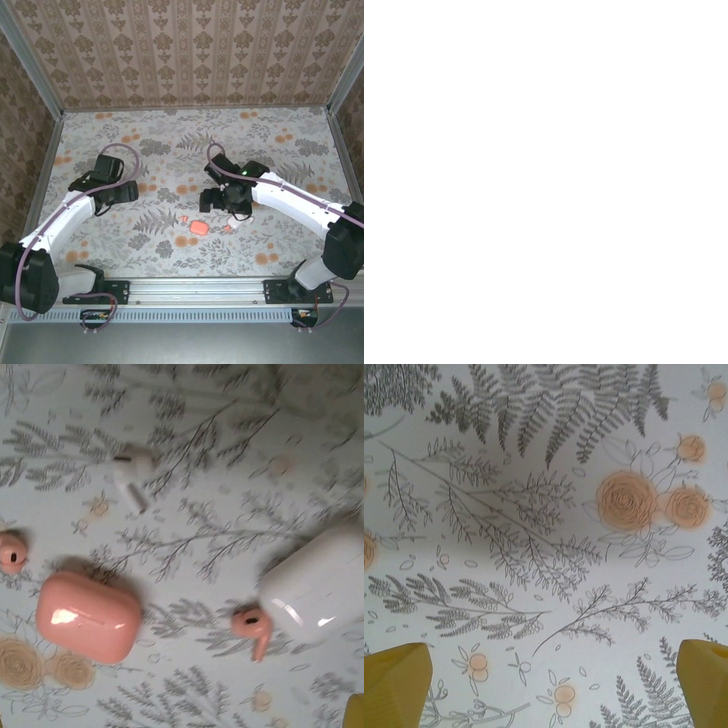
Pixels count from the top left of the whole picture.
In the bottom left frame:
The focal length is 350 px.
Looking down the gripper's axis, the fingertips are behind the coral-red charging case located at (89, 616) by 0.095 m.
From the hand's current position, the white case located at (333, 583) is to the right.
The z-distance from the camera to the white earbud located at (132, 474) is 0.177 m.
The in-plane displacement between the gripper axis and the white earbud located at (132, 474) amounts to 0.018 m left and 0.044 m up.
